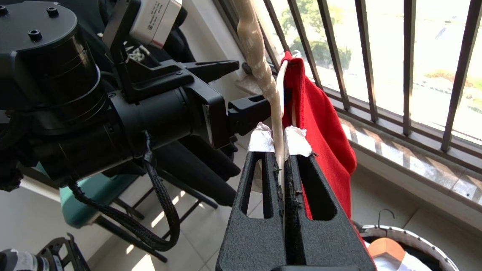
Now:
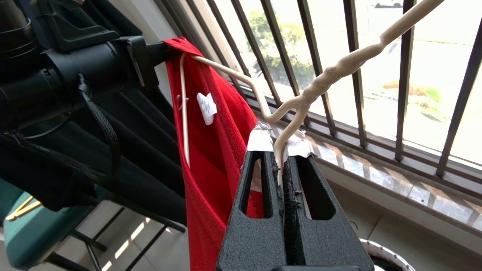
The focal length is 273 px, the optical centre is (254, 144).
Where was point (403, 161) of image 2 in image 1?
[450, 152]
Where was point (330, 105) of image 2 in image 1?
[374, 91]
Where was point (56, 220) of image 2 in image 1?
[103, 186]
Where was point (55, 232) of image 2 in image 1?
[103, 197]
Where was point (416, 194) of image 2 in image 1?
[461, 187]
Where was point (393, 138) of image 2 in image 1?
[441, 128]
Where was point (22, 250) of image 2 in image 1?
[74, 211]
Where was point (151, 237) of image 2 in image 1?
[185, 210]
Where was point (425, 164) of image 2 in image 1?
[475, 157]
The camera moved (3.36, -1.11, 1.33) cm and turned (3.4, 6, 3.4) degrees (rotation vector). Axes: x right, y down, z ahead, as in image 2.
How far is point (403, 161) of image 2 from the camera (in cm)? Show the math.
Match in image 1: (450, 152)
Lens distortion: small
With the camera's turn undone = (450, 152) rotated by (-3.4, -6, -3.4) degrees = (411, 157)
Disparity in x = 411 - 403 = 8 px, too small to triangulate
Depth: about 88.9 cm
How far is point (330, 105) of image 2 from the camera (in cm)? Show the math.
Match in image 1: (374, 91)
Lens distortion: small
With the camera's turn undone = (374, 91) rotated by (-3.4, -6, -3.4) degrees = (338, 103)
Disparity in x = 338 - 330 = 8 px, too small to triangulate
Depth: about 98.7 cm
